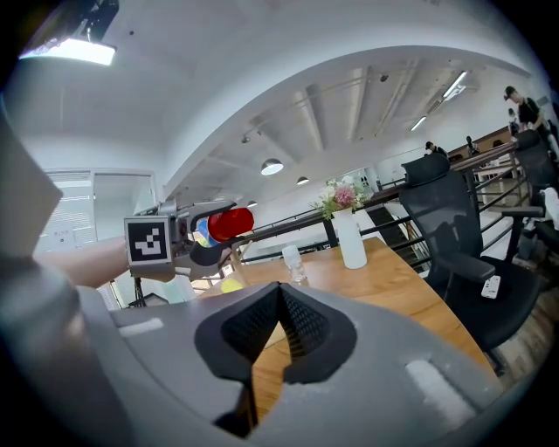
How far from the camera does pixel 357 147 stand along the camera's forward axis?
480.5 cm

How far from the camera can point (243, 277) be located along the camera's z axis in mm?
297

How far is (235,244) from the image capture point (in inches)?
9.12

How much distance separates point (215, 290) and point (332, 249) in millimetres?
722

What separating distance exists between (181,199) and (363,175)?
7.538m

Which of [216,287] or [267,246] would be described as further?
[267,246]

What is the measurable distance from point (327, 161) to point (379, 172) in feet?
8.275

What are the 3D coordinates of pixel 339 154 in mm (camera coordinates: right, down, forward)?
(2564, -2771, 5142)

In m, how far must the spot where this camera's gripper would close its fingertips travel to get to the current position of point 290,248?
0.429

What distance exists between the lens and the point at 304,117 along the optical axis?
318.9 centimetres

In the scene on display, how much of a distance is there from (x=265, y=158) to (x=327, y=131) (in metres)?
2.499

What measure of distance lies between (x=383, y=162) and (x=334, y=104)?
3.819 m

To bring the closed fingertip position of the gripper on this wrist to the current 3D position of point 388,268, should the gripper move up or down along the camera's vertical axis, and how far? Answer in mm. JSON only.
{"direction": "down", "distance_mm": 115}

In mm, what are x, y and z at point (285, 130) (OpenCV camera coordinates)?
(141, -2635, 3515)

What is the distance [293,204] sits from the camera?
6.266m

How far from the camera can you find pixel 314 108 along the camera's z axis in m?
2.920

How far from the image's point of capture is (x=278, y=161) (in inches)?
102.08

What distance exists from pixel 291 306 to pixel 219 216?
0.680 ft

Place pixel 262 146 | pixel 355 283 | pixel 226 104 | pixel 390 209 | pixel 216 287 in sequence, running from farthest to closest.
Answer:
pixel 390 209 → pixel 262 146 → pixel 226 104 → pixel 216 287 → pixel 355 283

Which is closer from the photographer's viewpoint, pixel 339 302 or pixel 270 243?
pixel 339 302

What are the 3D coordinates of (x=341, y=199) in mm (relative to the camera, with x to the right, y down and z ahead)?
(197, -62, 404)

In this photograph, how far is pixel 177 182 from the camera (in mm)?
1707

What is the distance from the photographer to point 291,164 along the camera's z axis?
220.27 inches

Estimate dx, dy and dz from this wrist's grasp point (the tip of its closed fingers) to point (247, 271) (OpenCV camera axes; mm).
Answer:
(-214, 307, 728)

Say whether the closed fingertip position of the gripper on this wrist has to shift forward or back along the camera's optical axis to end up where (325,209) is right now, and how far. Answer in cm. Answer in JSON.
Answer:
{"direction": "forward", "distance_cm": 37.8}

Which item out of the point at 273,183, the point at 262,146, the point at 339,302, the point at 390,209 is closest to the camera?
the point at 339,302

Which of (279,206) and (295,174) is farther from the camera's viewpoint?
(279,206)
